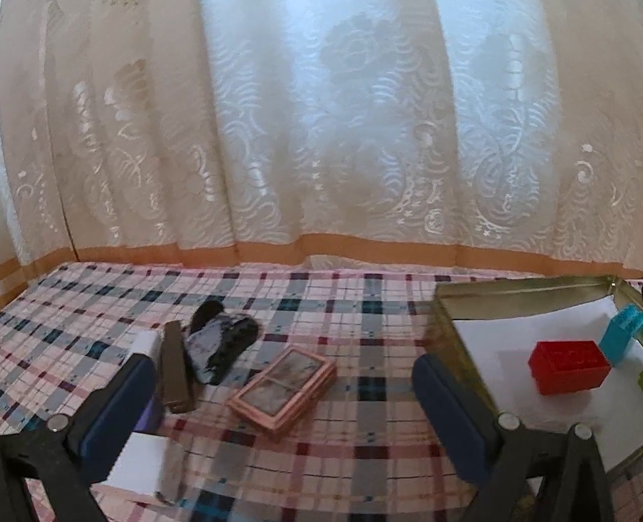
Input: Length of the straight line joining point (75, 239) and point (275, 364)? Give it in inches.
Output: 17.4 inches
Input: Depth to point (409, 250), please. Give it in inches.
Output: 14.5 inches
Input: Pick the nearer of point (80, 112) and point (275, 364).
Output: point (275, 364)
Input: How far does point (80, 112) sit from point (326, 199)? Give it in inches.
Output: 14.7 inches
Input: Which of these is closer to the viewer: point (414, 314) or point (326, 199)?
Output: point (414, 314)
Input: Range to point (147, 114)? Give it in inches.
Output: 12.1 inches
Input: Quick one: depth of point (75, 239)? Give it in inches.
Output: 15.8 inches
